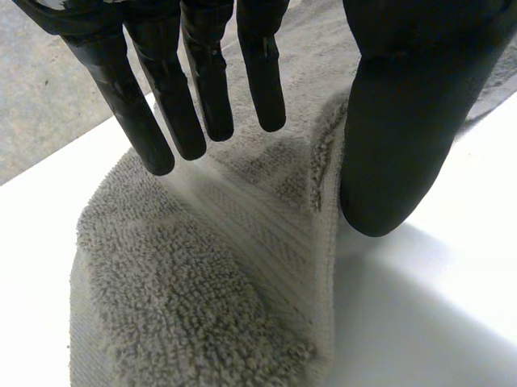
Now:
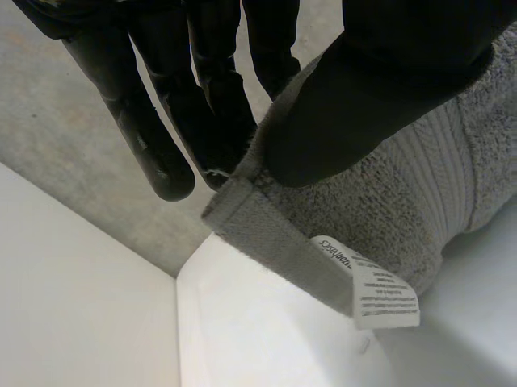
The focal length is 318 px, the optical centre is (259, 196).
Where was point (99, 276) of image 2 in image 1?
out of view
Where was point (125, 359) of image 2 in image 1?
out of view
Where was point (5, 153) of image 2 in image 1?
out of view
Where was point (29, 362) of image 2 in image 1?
out of view
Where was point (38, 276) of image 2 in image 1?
out of view
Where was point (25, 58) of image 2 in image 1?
out of view
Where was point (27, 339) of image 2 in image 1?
out of view
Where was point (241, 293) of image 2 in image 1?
out of view
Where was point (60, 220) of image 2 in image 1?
out of view
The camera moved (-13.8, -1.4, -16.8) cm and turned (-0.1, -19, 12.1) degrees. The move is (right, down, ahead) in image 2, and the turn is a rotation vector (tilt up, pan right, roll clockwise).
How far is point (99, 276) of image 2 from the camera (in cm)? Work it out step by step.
In image 1: out of view, so can't triangulate
Depth by eye: about 58.5 cm
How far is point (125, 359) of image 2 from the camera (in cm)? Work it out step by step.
In image 1: out of view, so can't triangulate
Depth by eye: about 45.5 cm
